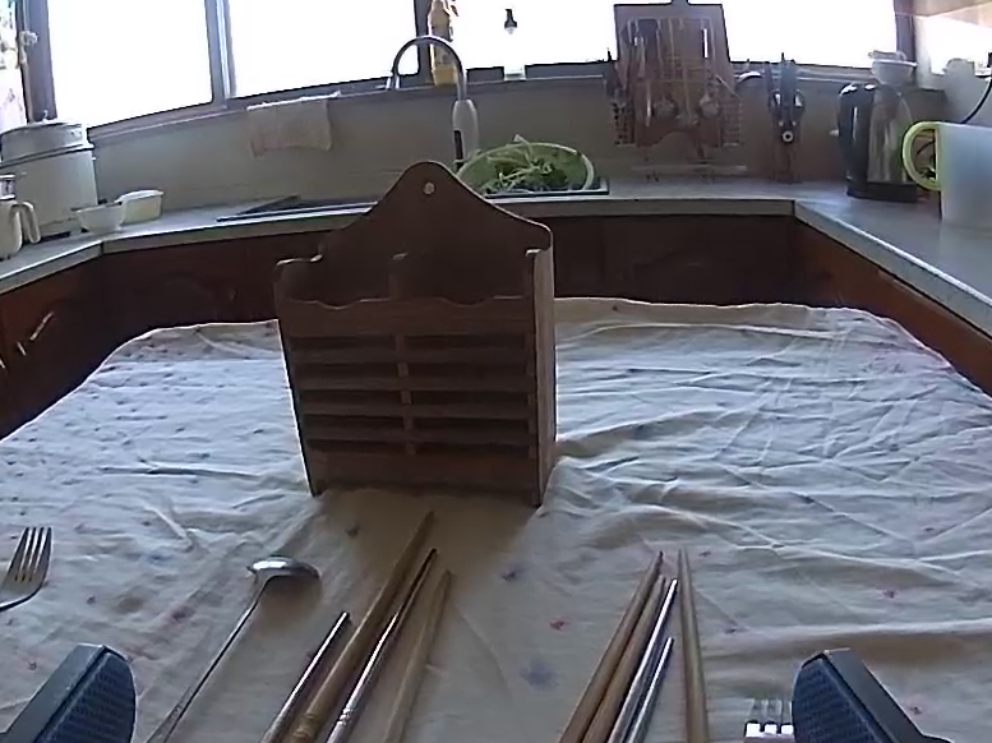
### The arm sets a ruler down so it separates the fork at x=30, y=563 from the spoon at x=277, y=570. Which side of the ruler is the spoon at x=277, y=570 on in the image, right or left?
Right

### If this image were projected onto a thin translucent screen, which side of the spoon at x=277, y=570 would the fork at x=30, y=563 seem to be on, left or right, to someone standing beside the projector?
Left

